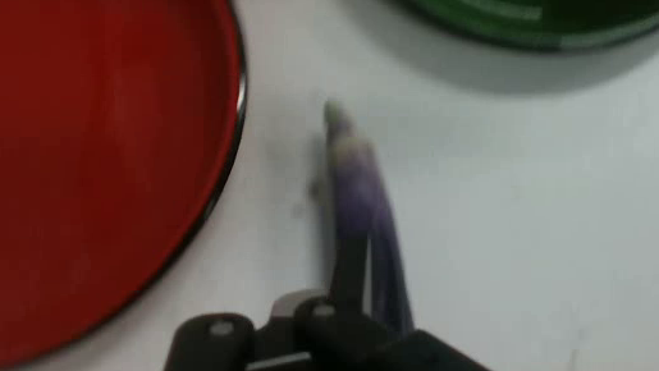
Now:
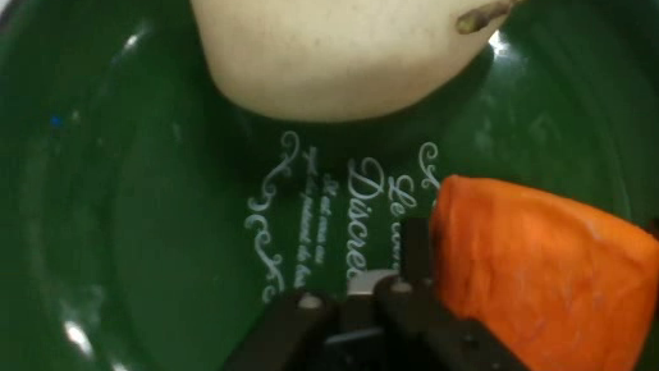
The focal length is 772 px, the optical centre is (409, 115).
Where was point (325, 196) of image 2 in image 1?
out of view
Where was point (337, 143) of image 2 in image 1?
out of view
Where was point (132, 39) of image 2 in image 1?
out of view
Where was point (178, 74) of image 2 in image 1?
out of view
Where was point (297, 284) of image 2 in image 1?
out of view
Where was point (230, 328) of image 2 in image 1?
out of view
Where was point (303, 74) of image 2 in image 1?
out of view
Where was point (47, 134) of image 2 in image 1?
out of view
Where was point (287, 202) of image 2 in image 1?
out of view
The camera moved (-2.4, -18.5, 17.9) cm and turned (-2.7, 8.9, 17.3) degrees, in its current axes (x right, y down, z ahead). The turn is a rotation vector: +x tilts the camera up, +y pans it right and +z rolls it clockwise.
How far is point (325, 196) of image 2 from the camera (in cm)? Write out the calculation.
Same point in image 1: out of view, so can't triangulate
Depth by eye: about 24.8 cm
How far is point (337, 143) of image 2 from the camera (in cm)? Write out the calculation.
Same point in image 1: out of view, so can't triangulate
Depth by eye: about 25.2 cm
